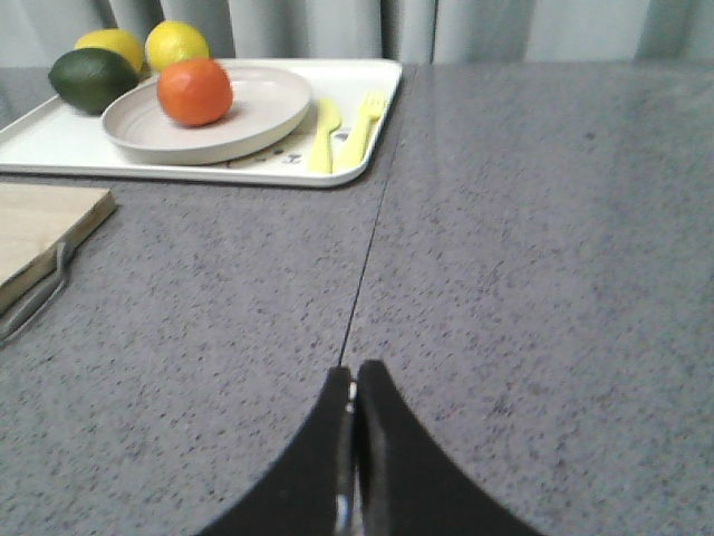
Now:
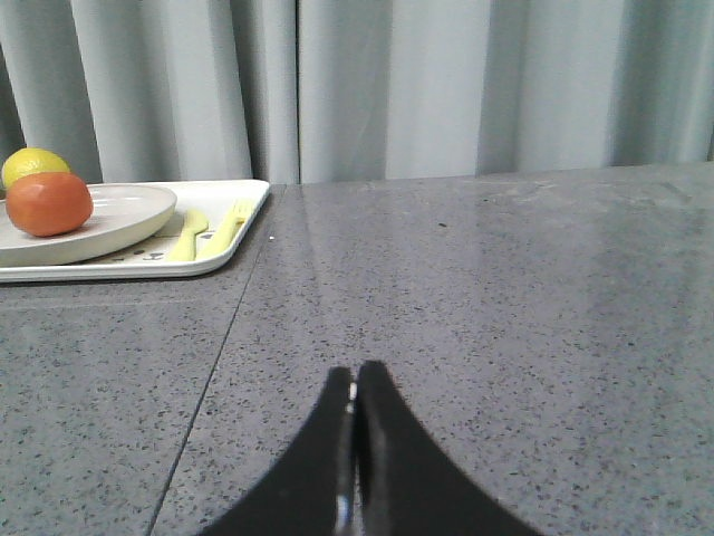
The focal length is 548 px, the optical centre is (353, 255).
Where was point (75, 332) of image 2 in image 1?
[231, 243]
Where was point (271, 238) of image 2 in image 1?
[404, 142]
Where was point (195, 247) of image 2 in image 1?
[331, 150]
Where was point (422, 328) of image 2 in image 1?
[558, 278]
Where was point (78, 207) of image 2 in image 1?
[221, 98]
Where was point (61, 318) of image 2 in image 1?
[218, 226]
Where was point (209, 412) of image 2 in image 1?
[354, 349]
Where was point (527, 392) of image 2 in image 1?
[664, 372]
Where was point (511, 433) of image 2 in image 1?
[642, 417]
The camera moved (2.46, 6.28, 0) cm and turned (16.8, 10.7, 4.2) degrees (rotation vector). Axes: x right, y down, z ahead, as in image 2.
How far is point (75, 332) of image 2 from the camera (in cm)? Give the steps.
Match in image 1: (231, 243)
Lens distortion: small
Corrected for the turn = (231, 243) rotated by (-16.8, -10.7, -4.2) degrees = (115, 427)
Shift in y = 427 - 332 = 95 px
Pixels from centre = 427 - 255 = 172 px
Depth = (focal length * move down - pixels from centre * move ahead) / shift = (548 * 6.28 - 172 * 0) / 95 = (3441.44 - 0) / 95 = 3441.44 / 95 = 36.2 cm
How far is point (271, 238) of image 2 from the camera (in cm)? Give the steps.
Match in image 1: (404, 142)
Lens distortion: small
Corrected for the turn = (404, 142) rotated by (-16.8, -10.7, -4.2) degrees = (298, 305)
Shift in y = 305 - 238 = 67 px
Pixels from centre = 305 - 255 = 50 px
Depth = (focal length * move down - pixels from centre * move ahead) / shift = (548 * 6.28 - 50 * 0) / 67 = (3441.44 - 0) / 67 = 3441.44 / 67 = 51.4 cm
